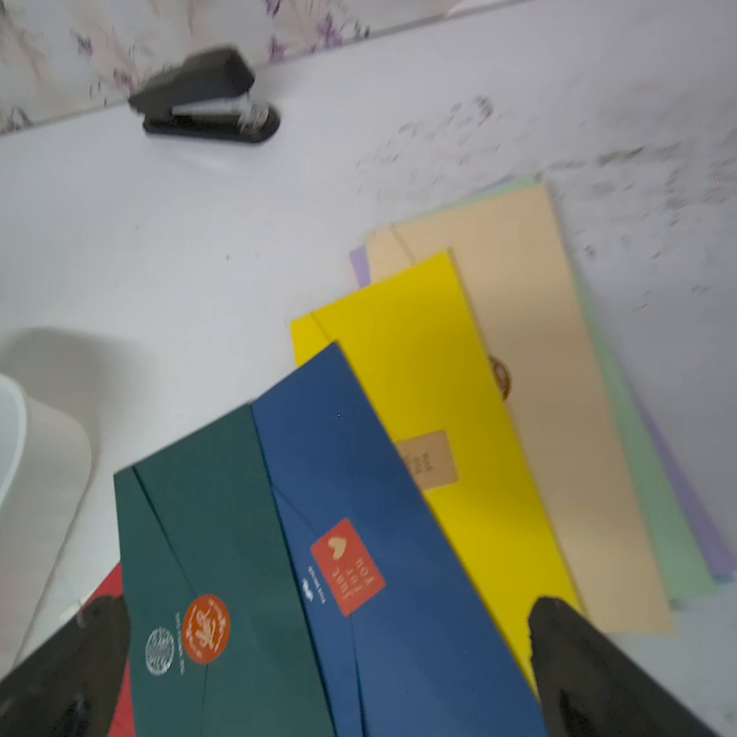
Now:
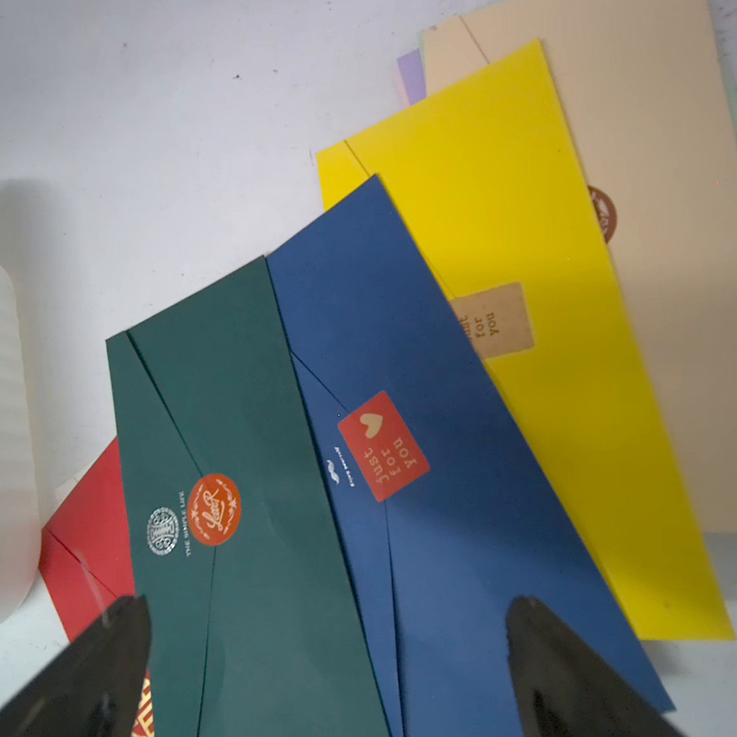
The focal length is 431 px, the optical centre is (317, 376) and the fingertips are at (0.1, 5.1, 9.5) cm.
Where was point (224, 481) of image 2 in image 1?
[215, 601]
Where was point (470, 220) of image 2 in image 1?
[406, 379]
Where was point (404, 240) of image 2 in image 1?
[358, 394]
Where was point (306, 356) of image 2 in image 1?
[284, 489]
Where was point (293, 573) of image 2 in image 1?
[275, 686]
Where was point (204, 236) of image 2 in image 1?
[200, 384]
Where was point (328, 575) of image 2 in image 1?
[305, 685]
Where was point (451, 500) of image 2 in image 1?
[404, 611]
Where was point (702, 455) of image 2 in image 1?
[588, 567]
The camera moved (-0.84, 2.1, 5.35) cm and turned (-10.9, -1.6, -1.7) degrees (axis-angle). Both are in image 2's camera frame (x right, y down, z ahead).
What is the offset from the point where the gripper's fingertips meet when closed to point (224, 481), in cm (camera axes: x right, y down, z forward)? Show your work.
Match in image 1: (215, 601)
Lens distortion: small, but non-square pixels can throw off triangulation
Estimated depth ≈ 20.9 cm
Right of the camera ≈ -4.5 cm
Down from the camera ≈ 4.8 cm
From the fingertips = (right, down, depth) - fingertips = (-4.5, 4.8, 20.9) - (0.1, 5.1, 9.5) = (-4.6, -0.3, 11.4) cm
Is that point where the fingertips would close? no
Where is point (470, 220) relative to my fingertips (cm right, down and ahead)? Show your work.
Match in image 1: (406, 379)
Lens distortion: small, but non-square pixels can throw off triangulation
Estimated depth ≈ 19.1 cm
Right of the camera ≈ 6.8 cm
Down from the camera ≈ -6.4 cm
From the fingertips = (right, down, depth) - fingertips = (6.8, -6.4, 19.1) - (0.1, 5.1, 9.5) = (6.7, -11.5, 9.6) cm
Is that point where the fingertips would close? no
